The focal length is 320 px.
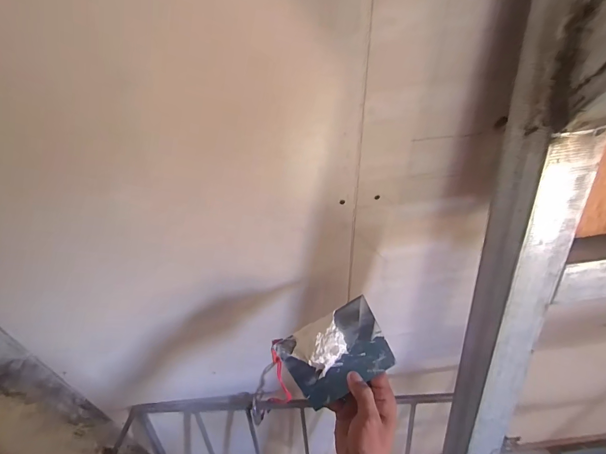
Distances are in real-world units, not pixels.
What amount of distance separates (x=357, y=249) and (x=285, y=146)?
0.20 meters

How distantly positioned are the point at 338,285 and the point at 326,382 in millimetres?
167

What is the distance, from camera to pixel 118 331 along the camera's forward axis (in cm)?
55.0

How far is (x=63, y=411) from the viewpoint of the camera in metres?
0.69

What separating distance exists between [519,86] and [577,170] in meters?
0.08

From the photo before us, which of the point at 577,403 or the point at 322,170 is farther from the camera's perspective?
the point at 577,403

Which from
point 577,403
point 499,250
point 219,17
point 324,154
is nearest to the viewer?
point 219,17

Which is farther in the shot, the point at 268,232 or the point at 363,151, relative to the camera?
the point at 268,232

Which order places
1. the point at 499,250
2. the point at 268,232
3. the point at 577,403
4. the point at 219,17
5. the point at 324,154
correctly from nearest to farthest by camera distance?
1. the point at 219,17
2. the point at 499,250
3. the point at 324,154
4. the point at 268,232
5. the point at 577,403

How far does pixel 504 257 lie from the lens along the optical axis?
32.6cm

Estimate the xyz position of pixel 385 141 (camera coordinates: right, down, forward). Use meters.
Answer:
(0.097, -0.101, 0.390)

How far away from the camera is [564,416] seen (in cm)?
116.2

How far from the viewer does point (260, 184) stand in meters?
0.40

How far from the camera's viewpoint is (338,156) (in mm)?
390

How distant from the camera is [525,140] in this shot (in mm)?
288

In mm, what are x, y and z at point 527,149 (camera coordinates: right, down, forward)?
(189, -65, 285)

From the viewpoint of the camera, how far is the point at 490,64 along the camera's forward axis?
0.35 m

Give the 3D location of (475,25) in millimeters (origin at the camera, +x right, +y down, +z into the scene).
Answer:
(163, -190, 323)

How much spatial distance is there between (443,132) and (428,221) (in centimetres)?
13.5

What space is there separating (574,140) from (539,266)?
0.12 metres

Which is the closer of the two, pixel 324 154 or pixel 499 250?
pixel 499 250

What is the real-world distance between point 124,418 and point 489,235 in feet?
2.89

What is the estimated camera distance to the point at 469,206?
45.8 cm
